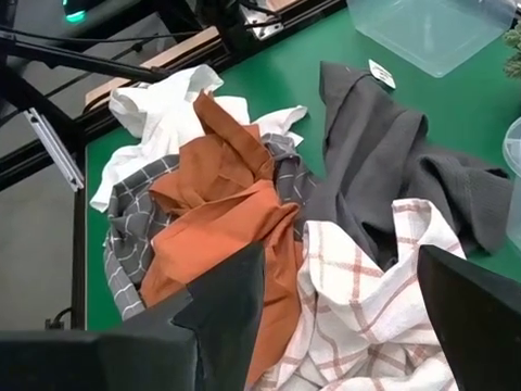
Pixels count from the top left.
With respect to the gripper tips, the lateral displacement of the grid-lined towel located at column 365, row 347 is four centimetres right.
The side-to-side move that centers the gripper on the dark grey towel located at column 384, row 167 is seven centimetres right.
Only counting the approach direction, the grid-lined towel located at column 365, row 347 is forward of the fingertip plane by fourteen centimetres.
